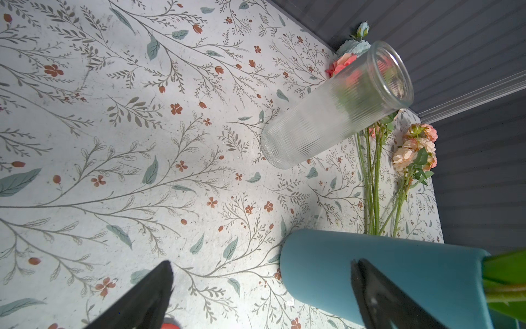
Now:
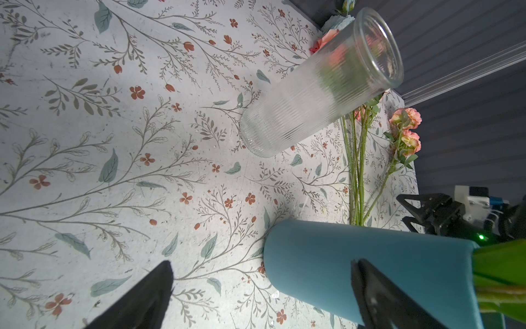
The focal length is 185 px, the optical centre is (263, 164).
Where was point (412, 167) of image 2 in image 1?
[428, 184]
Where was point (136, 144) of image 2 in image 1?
[173, 152]
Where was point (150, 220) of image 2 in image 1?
[181, 220]
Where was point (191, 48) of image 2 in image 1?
[221, 72]
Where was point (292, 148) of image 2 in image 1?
[308, 161]
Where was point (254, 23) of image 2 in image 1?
[275, 49]
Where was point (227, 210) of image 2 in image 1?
[247, 216]
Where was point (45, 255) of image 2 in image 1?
[98, 243]
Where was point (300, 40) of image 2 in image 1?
[316, 63]
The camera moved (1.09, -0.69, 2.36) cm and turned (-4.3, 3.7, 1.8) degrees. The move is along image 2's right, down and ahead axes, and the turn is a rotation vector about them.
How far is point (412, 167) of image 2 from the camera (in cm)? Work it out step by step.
Same point in image 1: (428, 184)
Lens distortion: small
With the camera's turn undone = (428, 184) rotated by (4.3, -3.7, -1.8) degrees = (407, 165)
Parallax in x = 407 - 412 = -5 px, too small to triangulate
Depth ≈ 63.8 cm
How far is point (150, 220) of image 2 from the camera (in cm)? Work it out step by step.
Same point in image 1: (181, 220)
Lens distortion: small
With the camera's turn undone = (181, 220) rotated by (4.3, -3.7, -1.8) degrees = (170, 209)
Parallax in x = 170 - 150 = 20 px
Pixels from centre = 170 - 263 = -93 px
Depth = (focal length × move right - pixels from centre × move ahead) / parallax = (185 × 1.09 - (-93) × 2.36) / 20 = (201.65 - (-219.48)) / 20 = 421.13 / 20 = 21.1 cm
